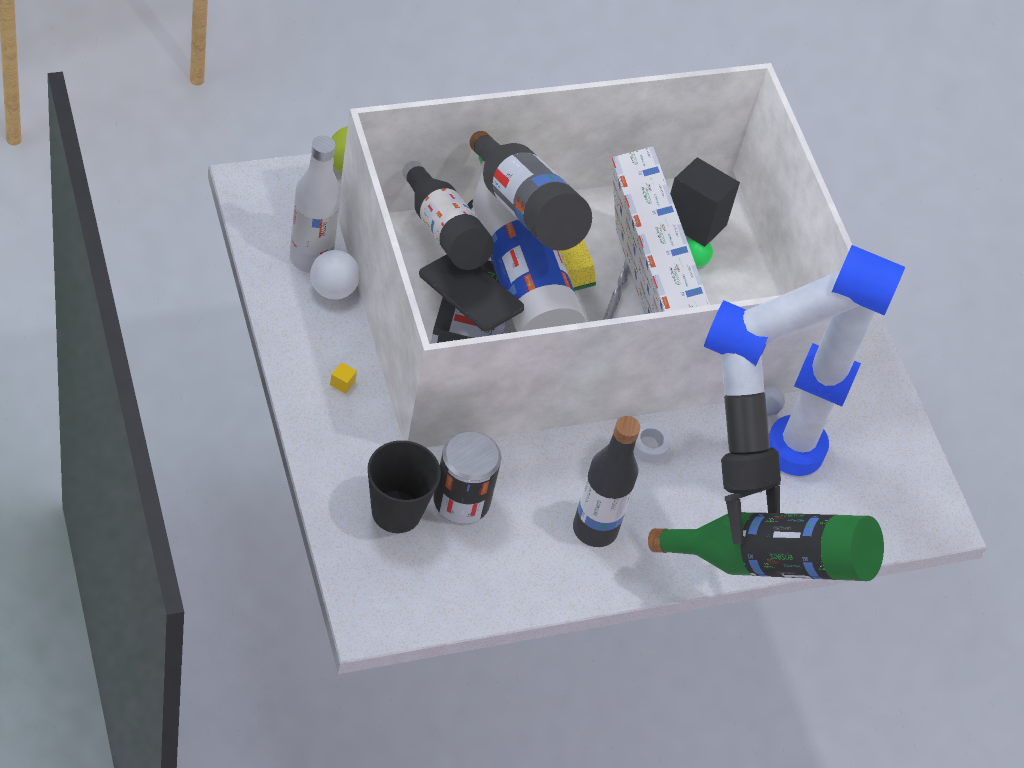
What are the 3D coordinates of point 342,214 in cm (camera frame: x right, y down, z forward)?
(-23.3, -23.3, 313.4)

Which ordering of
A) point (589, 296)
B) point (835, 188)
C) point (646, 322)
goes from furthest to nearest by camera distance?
point (835, 188)
point (589, 296)
point (646, 322)

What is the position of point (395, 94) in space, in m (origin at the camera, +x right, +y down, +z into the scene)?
(-0.229, -0.569, 4.470)

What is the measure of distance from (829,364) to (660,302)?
250 millimetres

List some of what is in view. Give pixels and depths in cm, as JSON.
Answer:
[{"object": "bottle", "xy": [315, 207], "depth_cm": 299.5}, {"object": "can", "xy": [467, 477], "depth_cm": 281.7}]

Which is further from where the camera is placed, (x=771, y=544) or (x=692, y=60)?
(x=692, y=60)

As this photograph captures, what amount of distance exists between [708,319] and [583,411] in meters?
0.220

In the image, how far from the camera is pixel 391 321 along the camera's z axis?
2.934 metres

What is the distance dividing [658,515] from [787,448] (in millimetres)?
199

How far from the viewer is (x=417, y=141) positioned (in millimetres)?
3073

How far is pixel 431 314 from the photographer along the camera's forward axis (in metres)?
3.090

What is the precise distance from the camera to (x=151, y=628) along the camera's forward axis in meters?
2.709

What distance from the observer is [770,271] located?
3.220m

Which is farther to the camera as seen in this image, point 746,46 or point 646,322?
point 746,46

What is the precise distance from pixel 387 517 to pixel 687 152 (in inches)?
30.01

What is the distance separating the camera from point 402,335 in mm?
2884

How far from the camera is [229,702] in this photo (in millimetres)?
3651

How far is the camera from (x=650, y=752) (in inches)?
145.87
